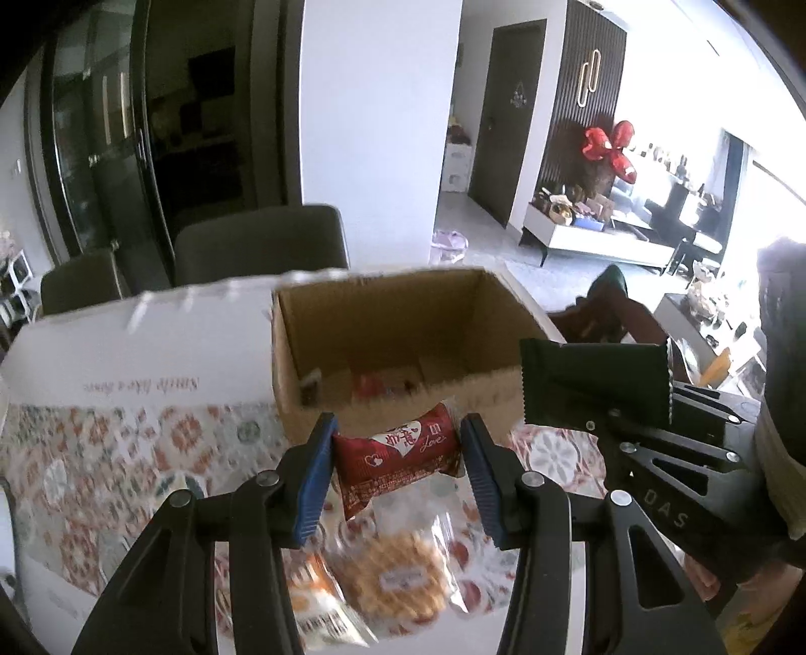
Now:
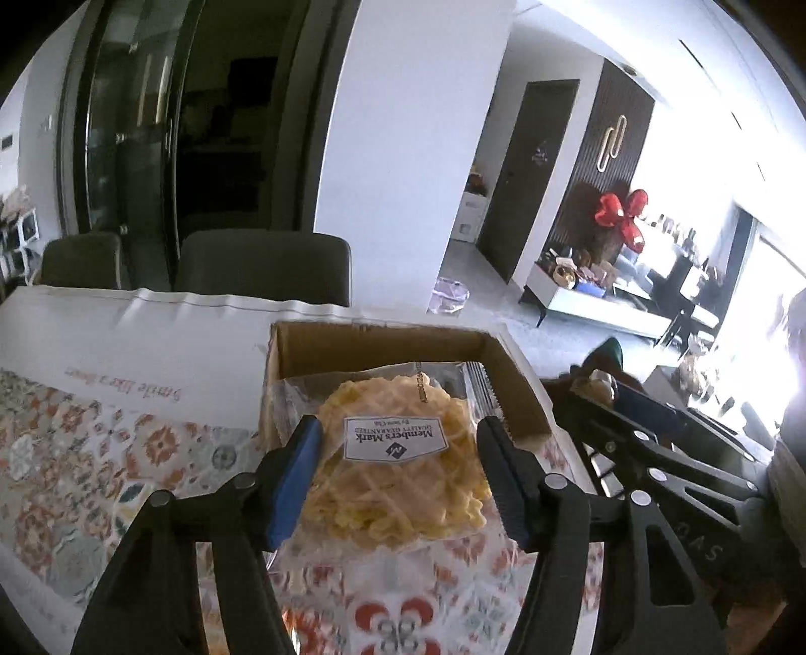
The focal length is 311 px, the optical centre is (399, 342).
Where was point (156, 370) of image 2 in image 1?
[171, 364]
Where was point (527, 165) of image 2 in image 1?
[507, 109]
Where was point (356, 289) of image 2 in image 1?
[353, 252]
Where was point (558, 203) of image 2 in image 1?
[544, 143]
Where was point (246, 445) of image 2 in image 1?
[266, 416]
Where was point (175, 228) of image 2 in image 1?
[165, 229]
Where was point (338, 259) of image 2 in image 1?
[330, 225]
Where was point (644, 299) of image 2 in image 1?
[644, 229]
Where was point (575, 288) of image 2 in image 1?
[573, 224]
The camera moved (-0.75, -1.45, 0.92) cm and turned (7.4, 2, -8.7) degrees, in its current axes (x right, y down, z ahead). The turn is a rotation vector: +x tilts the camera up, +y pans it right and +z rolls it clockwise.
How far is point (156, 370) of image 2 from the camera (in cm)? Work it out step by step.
Match in image 1: (171, 364)
Lens distortion: too large to triangulate
Estimated depth ≈ 35.6 cm
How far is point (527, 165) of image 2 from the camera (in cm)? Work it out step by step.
Match in image 1: (507, 109)
Lens distortion: too large to triangulate
Estimated depth ≈ 245.5 cm
